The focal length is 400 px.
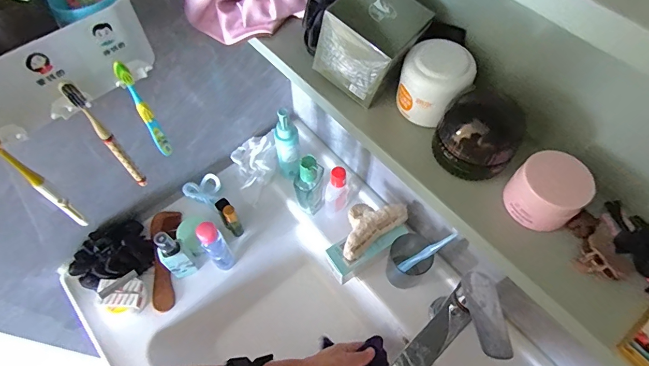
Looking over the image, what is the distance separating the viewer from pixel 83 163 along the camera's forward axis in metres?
0.540

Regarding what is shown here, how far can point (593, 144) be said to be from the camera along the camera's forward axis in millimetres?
310

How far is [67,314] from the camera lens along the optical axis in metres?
0.737

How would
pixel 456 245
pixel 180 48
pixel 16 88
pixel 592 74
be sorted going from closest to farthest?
pixel 592 74
pixel 16 88
pixel 180 48
pixel 456 245

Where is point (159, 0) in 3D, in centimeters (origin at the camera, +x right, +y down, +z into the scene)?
(-18.8, -20.8, 45.1)

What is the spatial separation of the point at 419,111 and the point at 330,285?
465 millimetres

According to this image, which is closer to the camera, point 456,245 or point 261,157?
point 456,245

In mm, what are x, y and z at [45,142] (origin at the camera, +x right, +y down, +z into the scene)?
(-336, -49, 476)

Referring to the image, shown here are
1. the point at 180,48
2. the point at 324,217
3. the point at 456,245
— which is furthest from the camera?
the point at 324,217

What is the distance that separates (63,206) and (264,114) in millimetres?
364

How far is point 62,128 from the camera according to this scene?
47.5 centimetres

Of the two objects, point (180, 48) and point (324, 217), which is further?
point (324, 217)

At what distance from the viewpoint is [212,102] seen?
61.6 centimetres

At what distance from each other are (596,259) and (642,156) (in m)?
0.084

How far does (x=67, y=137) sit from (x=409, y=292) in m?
0.526

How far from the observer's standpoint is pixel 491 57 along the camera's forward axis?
0.335 metres

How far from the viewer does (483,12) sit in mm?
331

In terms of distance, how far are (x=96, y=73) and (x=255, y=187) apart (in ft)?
1.146

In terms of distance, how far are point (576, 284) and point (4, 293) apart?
73.8 centimetres

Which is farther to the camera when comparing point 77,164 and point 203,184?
point 203,184

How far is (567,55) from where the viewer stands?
0.301m

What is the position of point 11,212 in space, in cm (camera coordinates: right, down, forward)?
(-41.0, 3.8, 51.8)

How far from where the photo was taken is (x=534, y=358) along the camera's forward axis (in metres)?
0.571
